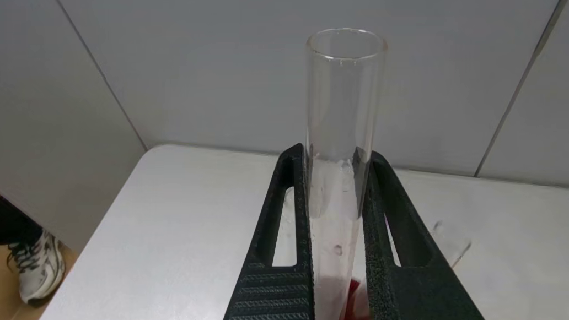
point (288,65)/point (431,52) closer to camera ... point (431,52)
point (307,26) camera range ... 30 cm
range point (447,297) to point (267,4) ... 27 cm
